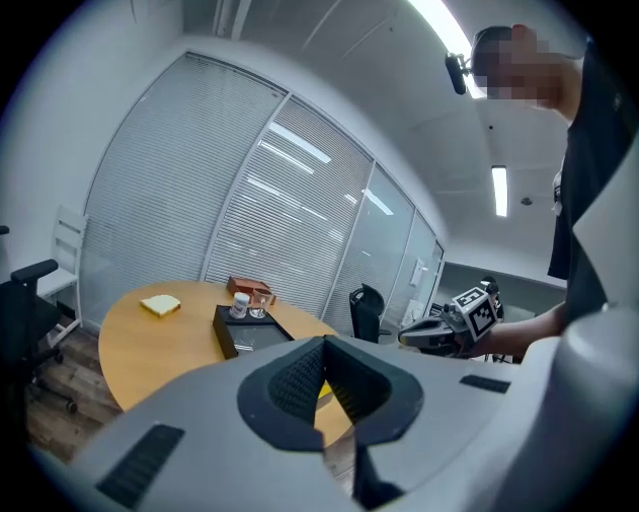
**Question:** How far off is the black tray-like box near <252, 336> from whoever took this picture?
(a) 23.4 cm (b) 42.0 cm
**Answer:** (b)

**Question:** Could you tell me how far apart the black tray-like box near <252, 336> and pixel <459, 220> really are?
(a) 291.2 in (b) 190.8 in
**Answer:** (b)

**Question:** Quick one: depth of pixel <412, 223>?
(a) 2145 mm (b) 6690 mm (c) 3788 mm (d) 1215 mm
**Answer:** (a)

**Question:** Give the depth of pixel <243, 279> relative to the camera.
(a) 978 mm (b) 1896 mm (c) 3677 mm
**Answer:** (a)

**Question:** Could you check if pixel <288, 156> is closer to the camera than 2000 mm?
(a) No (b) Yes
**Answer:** (b)

